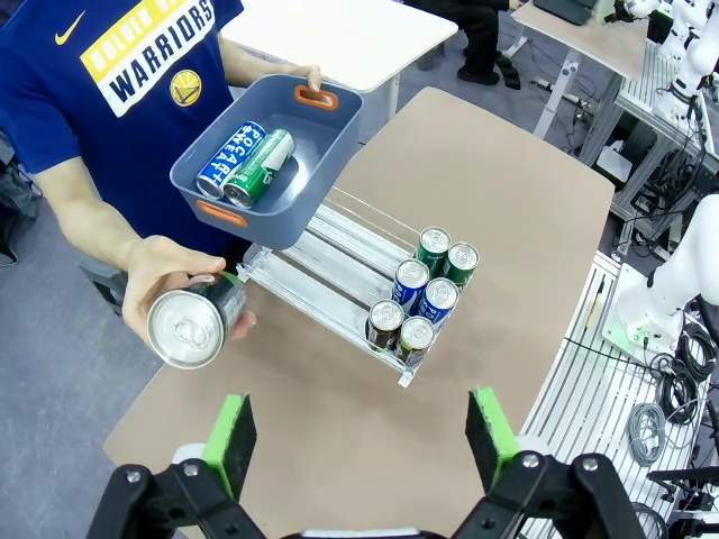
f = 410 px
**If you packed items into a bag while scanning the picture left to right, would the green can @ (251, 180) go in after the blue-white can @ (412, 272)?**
no

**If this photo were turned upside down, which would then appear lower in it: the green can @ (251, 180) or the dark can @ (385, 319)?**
the green can

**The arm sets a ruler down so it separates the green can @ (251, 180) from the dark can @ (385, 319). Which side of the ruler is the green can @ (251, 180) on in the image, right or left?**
left

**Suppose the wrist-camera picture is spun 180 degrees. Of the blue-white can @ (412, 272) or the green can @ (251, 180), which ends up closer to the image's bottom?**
the green can

